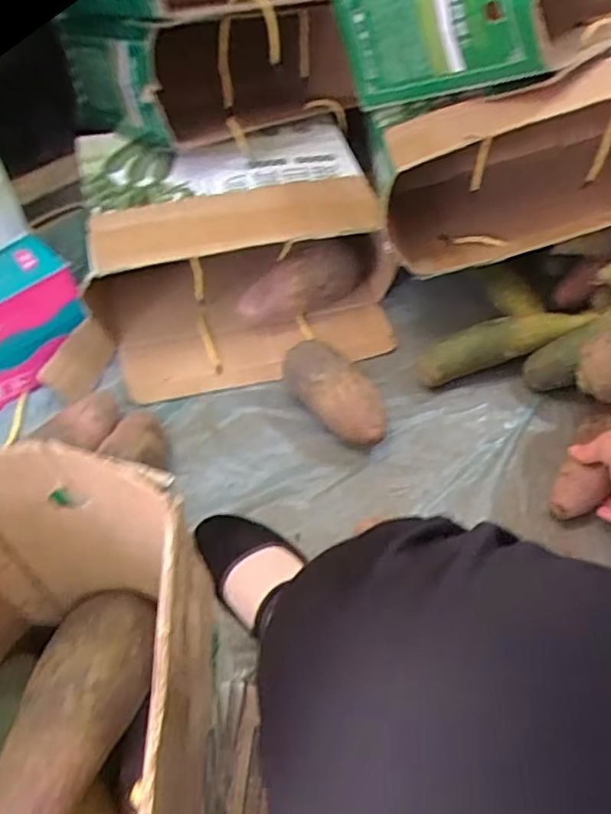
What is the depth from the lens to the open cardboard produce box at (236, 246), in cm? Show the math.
Opposite edges: (86, 301), (380, 228)
Real size parallel to the image plane ≈ 38.5 cm
Size in the image = √((380 - 86)² + (301 - 228)²) = 303 px
Focal length ≈ 610 px
Depth = focal length × real size / size in the image = 610 × 38.5 / 303 = 77.5 cm
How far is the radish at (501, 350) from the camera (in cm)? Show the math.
Opposite edges: (420, 380), (610, 313)
Real size parallel to the image plane ≈ 24.6 cm
Size in the image = √((610 - 420)² + (380 - 313)²) = 201 px
Depth = focal length × real size / size in the image = 610 × 24.6 / 201 = 74.7 cm
